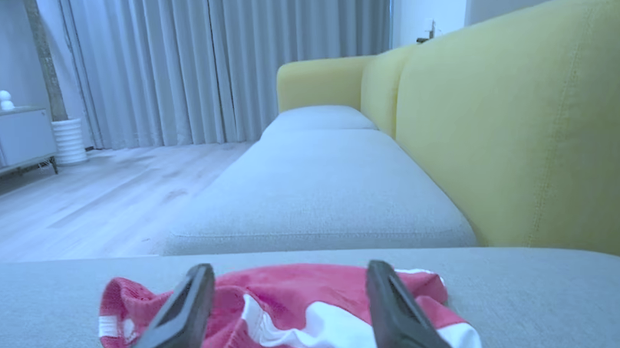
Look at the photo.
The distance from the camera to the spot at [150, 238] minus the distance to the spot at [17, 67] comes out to -145 cm.
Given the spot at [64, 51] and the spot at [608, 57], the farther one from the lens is the spot at [64, 51].
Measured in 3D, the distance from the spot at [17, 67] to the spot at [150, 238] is 245 cm.
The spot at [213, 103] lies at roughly 375 cm from the camera.
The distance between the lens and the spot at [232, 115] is 377 cm.
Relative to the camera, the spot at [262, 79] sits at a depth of 370 cm.
